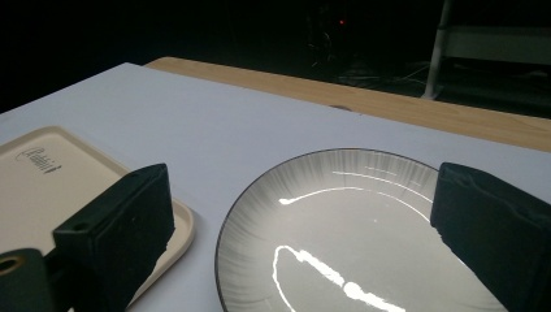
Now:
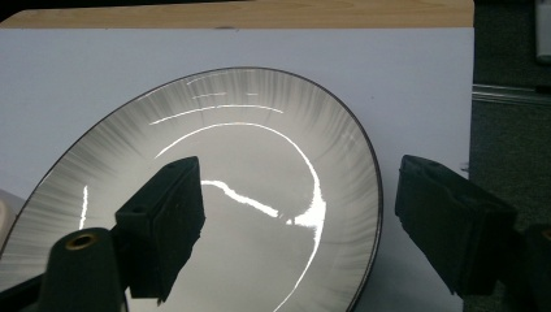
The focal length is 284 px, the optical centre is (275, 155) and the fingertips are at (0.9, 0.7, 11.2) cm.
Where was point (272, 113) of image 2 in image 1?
[406, 191]
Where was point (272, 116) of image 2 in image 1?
[406, 193]
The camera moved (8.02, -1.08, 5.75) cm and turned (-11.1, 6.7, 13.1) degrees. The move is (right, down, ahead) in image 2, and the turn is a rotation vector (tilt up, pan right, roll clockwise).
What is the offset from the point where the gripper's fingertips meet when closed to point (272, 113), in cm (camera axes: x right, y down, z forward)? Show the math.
In image 1: (406, 191)
Lens distortion: small
Corrected for the turn = (406, 191) rotated by (11.1, -6.7, -13.1) degrees = (367, 110)
Shift in x = 367 − 272 = 95 px
Pixels from centre = 367 − 275 = 92 px
Depth = (focal length × move right − pixels from centre × move ahead) ÷ shift = (284 × 8.02 − 92 × 5.75) ÷ 95 = (2277.68 − 529) ÷ 95 = 1748.68 ÷ 95 = 18.4 cm
Right of the camera = (x − centre x) × depth ÷ focal length = (272 − 275) × 18.4 ÷ 284 = -0.2 cm
Down from the camera = (y − centre y) × depth ÷ focal length = (113 − 155) × 18.4 ÷ 284 = -2.7 cm
From the fingertips = (right, down, depth) − fingertips = (-0.2, -2.7, 18.4) − (0.9, 0.7, 11.2) = (-1.1, -3.4, 7.2) cm
If I closed now, would that point be between the fingertips? no
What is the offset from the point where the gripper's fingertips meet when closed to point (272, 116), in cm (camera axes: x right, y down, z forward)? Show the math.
In image 1: (406, 193)
Lens distortion: small
Corrected for the turn = (406, 193) rotated by (11.1, -6.7, -13.1) degrees = (367, 112)
Shift in x = 367 − 272 = 95 px
Pixels from centre = 367 − 275 = 92 px
Depth = (focal length × move right − pixels from centre × move ahead) ÷ shift = (284 × 8.02 − 92 × 5.75) ÷ 95 = (2277.68 − 529) ÷ 95 = 1748.68 ÷ 95 = 18.4 cm
Right of the camera = (x − centre x) × depth ÷ focal length = (272 − 275) × 18.4 ÷ 284 = -0.2 cm
Down from the camera = (y − centre y) × depth ÷ focal length = (116 − 155) × 18.4 ÷ 284 = -2.5 cm
From the fingertips = (right, down, depth) − fingertips = (-0.2, -2.5, 18.4) − (0.9, 0.7, 11.2) = (-1.1, -3.2, 7.2) cm
If I closed now, would that point be between the fingertips? no
